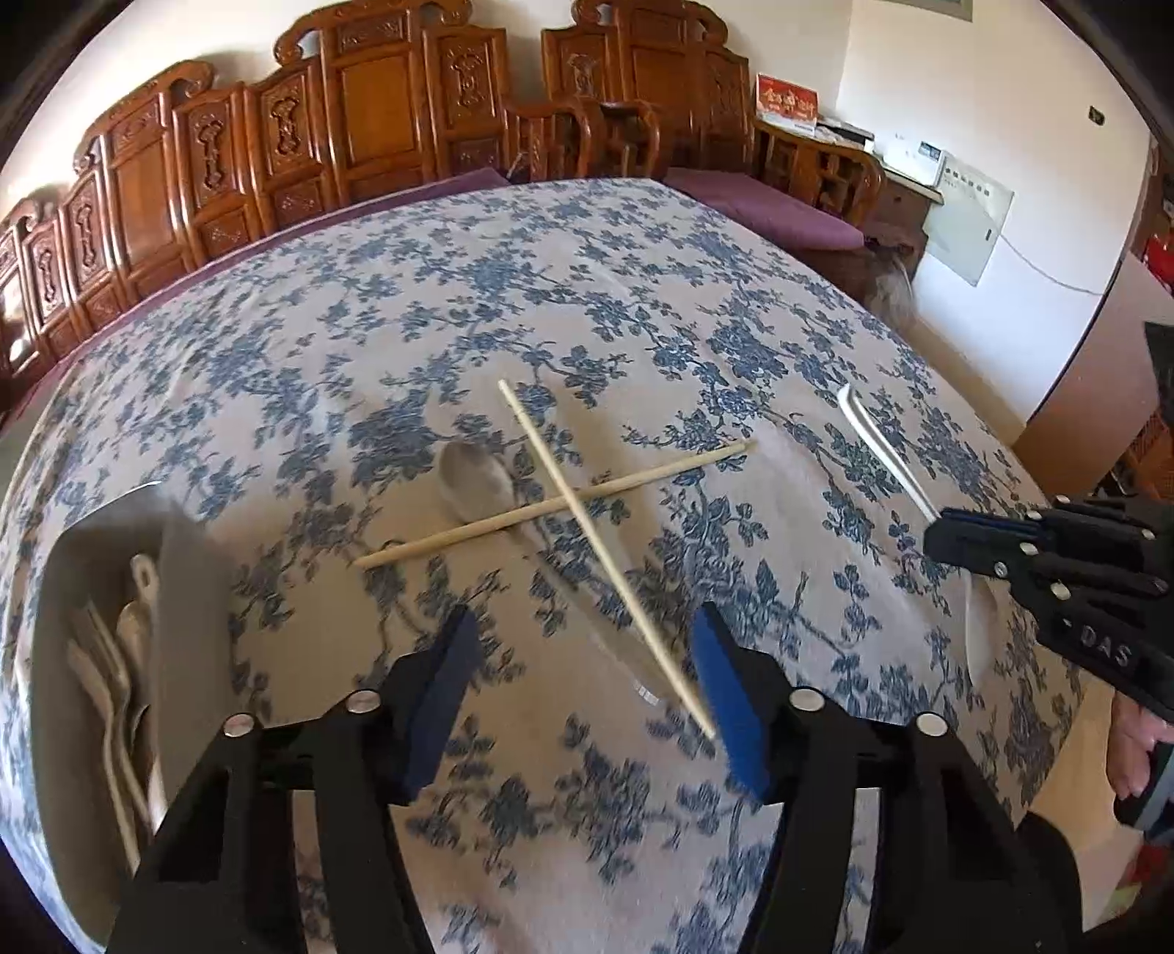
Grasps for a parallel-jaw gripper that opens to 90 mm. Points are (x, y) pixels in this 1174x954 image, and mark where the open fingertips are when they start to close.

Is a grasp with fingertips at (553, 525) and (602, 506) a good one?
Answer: Yes

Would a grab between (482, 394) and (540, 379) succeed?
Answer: No

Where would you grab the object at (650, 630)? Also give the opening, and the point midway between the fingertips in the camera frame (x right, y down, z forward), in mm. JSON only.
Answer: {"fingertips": [[558, 540], [614, 517]], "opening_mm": 27, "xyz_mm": [0, 12, 192]}

